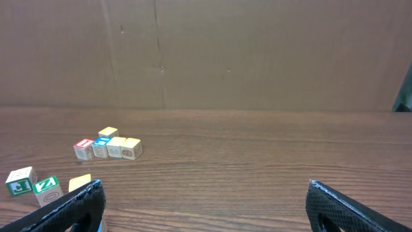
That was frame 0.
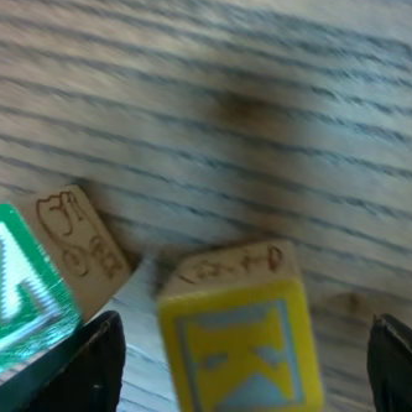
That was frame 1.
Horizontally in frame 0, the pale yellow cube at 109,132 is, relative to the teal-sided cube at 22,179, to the right.
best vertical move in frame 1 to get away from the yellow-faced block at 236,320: down
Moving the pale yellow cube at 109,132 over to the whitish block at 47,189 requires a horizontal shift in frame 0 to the left.
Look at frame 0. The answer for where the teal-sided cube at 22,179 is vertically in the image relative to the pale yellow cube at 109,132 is down.
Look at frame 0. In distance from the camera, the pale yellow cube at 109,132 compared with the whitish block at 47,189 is farther.
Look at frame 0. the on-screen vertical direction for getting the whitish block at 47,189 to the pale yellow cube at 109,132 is up
